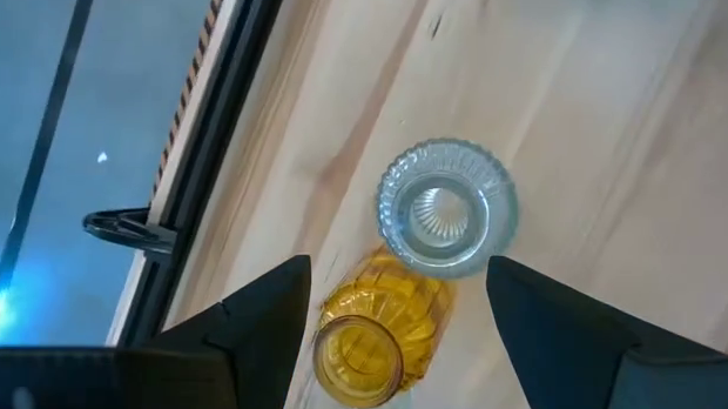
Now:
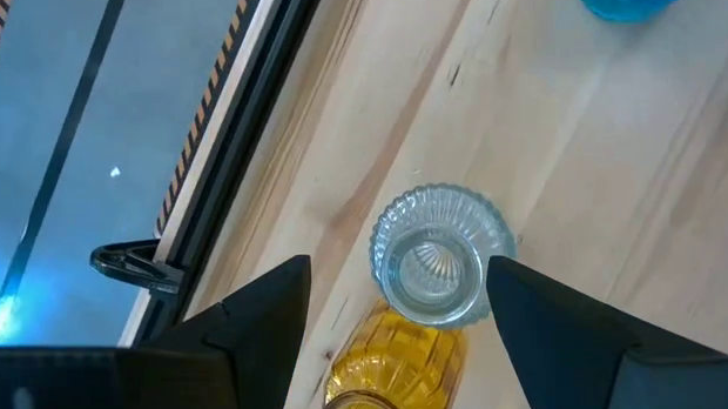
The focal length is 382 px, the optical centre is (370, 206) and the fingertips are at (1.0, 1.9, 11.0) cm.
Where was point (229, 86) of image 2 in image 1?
[210, 54]
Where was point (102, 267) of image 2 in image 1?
[96, 230]
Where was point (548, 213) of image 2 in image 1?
[531, 158]
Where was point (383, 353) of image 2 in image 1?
[371, 288]
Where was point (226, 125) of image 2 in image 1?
[209, 90]
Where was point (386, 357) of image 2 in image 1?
[375, 291]
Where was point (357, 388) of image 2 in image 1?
[349, 314]
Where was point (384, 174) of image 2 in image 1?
[371, 125]
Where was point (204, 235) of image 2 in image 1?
[196, 196]
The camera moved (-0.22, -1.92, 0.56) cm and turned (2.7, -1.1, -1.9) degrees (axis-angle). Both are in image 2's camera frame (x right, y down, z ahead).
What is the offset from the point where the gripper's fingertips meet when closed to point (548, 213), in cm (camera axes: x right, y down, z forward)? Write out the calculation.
Match in image 1: (531, 158)
Lens distortion: small
Without the rotation = (531, 158) rotated by (-2.7, 1.1, 1.9) degrees = (540, 181)
Parallax in y = 181 - 213 = -32 px
Pixels from centre = 181 - 206 = -25 px
Depth = (focal length × move down - pixels from centre × move ahead) / parallax = (382 × (-1.92) - (-25) × 0.56) / (-32) = (-733.44 - (-14)) / (-32) = -719.44 / (-32) = 22.5 cm
Right of the camera = (x - centre x) × depth / focal length = (548 - 370) × 22.5 / 382 = 10.5 cm
Down from the camera = (y - centre y) × depth / focal length = (213 - 206) × 22.5 / 382 = 0.4 cm
Offset = (right, down, depth) - fingertips = (10.5, 0.4, 22.5) - (1.0, 1.9, 11.0) = (9.5, -1.5, 11.5) cm
Between the fingers? no
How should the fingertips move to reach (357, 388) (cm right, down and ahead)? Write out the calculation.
Match in image 1: (349, 314)
Lens distortion: small
Without the rotation = (349, 314) rotated by (-2.7, 1.1, 1.9) degrees = (352, 333)
Parallax in y = 333 - 388 = -55 px
Pixels from centre = 333 - 206 = 127 px
Depth = (focal length × move down - pixels from centre × move ahead) / parallax = (382 × (-1.92) - 127 × 0.56) / (-55) = (-733.44 - 71.12) / (-55) = -804.56 / (-55) = 14.6 cm
Right of the camera = (x - centre x) × depth / focal length = (357 - 370) × 14.6 / 382 = -0.5 cm
Down from the camera = (y - centre y) × depth / focal length = (388 - 206) × 14.6 / 382 = 7.0 cm
Offset = (right, down, depth) - fingertips = (-0.5, 7.0, 14.6) - (1.0, 1.9, 11.0) = (-1.5, 5.1, 3.6) cm
Between the fingers? no
